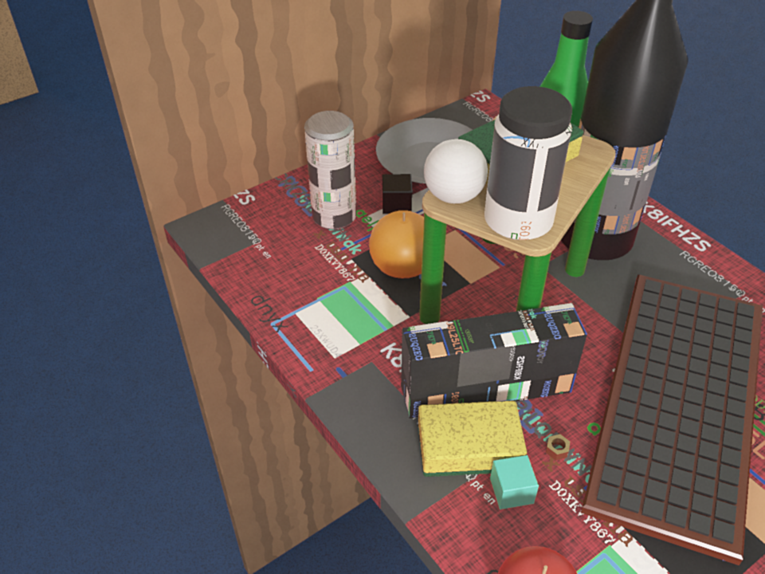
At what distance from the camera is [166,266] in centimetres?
99.8

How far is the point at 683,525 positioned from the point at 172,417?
142.8cm

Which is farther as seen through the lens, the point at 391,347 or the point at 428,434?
the point at 391,347

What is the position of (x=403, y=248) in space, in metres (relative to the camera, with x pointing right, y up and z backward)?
(0.022, 0.041, -0.844)

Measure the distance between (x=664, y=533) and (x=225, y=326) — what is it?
66.6cm

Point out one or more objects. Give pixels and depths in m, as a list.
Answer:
- cube [397, 193]: 0.945 m
- can [331, 169]: 0.883 m

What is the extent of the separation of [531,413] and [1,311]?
5.824ft

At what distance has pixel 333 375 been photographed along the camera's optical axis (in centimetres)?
79.8

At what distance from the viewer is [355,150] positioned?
106.0cm

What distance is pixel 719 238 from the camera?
7.583ft

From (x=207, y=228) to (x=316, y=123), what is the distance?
0.192m

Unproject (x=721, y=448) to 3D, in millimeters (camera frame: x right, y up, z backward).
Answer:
(304, -145, -721)

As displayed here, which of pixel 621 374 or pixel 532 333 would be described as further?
pixel 621 374

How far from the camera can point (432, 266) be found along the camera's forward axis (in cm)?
78.3

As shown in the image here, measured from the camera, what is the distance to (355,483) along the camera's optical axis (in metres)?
1.653

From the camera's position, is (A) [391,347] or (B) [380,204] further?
(B) [380,204]

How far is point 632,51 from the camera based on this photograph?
74.3cm

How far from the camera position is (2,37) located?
2675mm
